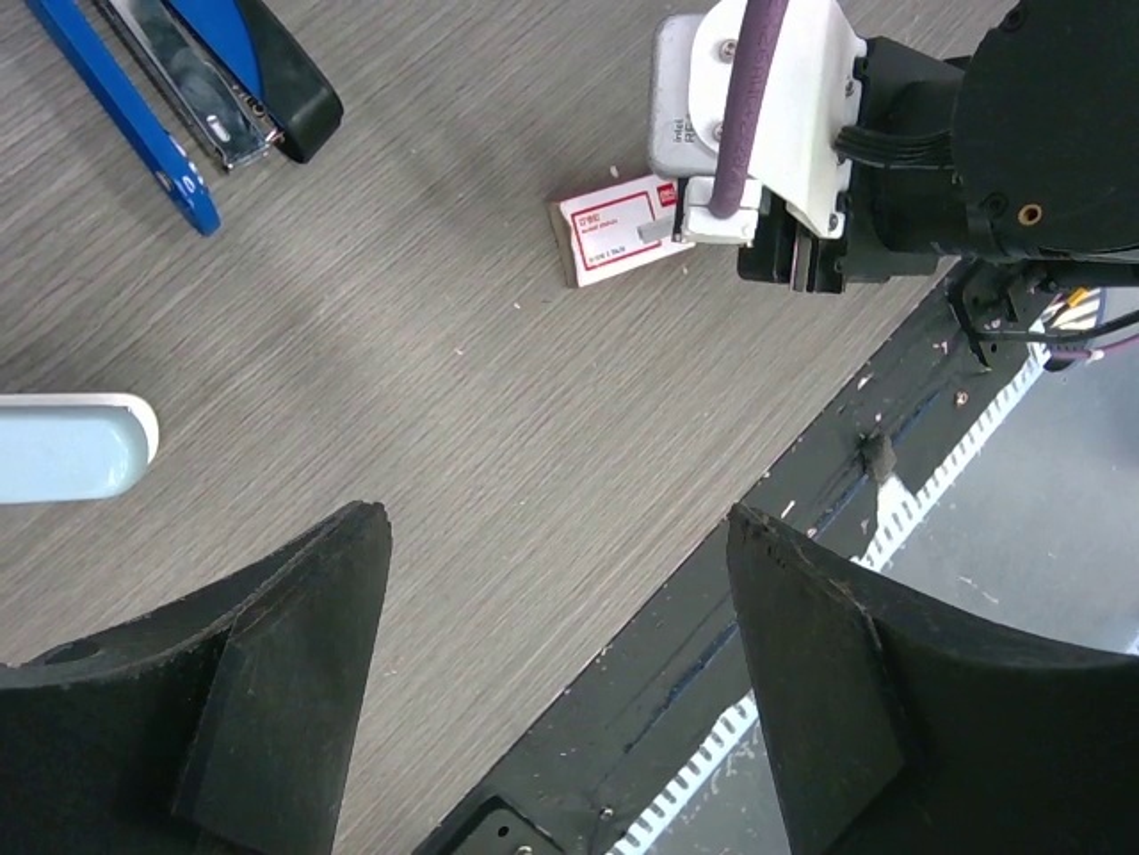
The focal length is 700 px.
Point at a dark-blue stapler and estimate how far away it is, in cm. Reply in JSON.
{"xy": [246, 89], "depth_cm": 23.6}
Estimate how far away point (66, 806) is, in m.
0.057
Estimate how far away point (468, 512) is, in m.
0.328
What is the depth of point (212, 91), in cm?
23.3
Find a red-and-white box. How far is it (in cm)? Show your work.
Pixel: (602, 230)
Endpoints: (608, 187), (632, 267)
Span in the image = sqrt((632 - 608)^2 + (267 - 187)^2) = 84 px
Actual span ≈ 3.8 cm
Depth = focal length * actual span / span in the image = 700 * 3.8 / 84 = 31.7 cm
